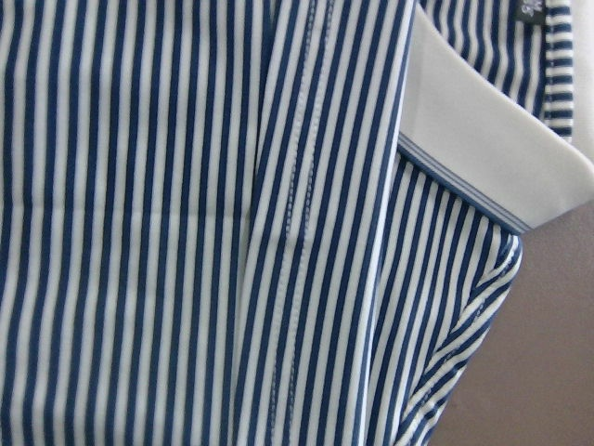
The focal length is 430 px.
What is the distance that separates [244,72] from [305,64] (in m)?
0.022

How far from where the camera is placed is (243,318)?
0.153 metres

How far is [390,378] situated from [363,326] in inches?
1.22

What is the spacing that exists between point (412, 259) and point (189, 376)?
0.308 feet

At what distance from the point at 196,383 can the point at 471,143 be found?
0.443ft

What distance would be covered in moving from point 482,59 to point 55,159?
0.162 m

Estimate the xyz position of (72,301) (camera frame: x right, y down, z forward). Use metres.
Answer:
(-0.076, 0.027, 0.144)

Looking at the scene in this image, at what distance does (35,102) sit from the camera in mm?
139

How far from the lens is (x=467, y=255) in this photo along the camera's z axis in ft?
0.572

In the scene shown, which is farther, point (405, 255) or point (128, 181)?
point (405, 255)

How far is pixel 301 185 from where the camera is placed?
15.6 centimetres

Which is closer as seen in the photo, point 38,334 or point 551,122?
point 38,334

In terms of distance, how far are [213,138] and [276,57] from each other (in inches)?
1.44

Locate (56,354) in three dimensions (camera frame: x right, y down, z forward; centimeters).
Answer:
(-8.0, 4.4, 14.2)

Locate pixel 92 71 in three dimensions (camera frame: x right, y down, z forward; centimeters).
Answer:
(-6.8, -5.0, 14.2)

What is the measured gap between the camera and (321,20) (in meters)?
0.155

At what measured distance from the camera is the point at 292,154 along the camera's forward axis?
156mm

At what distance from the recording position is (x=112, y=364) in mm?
146

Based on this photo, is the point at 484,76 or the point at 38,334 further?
the point at 484,76

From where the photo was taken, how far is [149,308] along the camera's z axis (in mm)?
150

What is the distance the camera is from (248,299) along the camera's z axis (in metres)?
0.153
